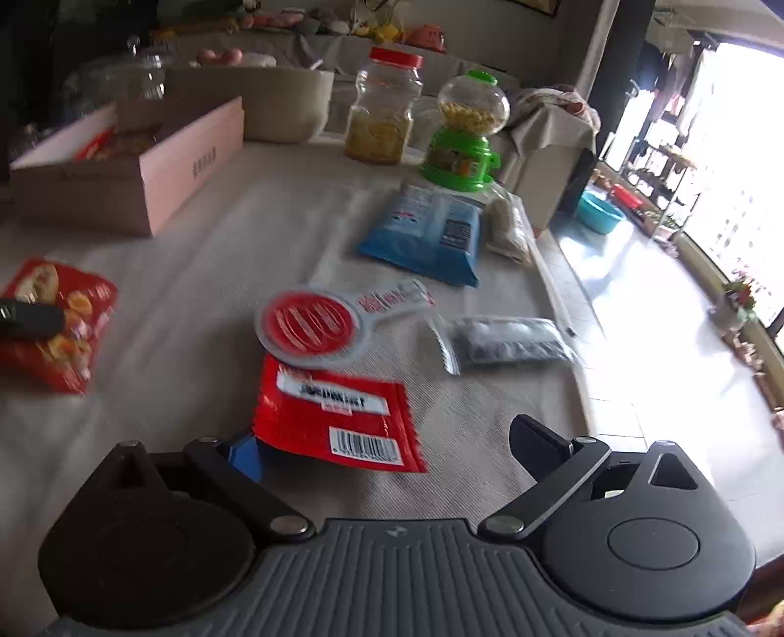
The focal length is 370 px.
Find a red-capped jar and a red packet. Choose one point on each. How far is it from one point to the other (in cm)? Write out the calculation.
Red-capped jar: at (379, 125), depth ≈ 38.3 cm
Red packet: at (349, 421), depth ≈ 15.0 cm
Difference across the image ≈ 28.2 cm
Depth difference = 38.3 - 15.0 = 23.3 cm
Distance = sqrt(difference across the image^2 + depth difference^2) = sqrt(28.2^2 + 23.3^2) = 36.6 cm
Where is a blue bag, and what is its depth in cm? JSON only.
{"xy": [428, 231], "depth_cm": 28.5}
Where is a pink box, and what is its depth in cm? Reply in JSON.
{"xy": [129, 195], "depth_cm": 20.6}
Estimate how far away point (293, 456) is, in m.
0.15
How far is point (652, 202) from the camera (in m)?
2.63
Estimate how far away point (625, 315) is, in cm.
136.6
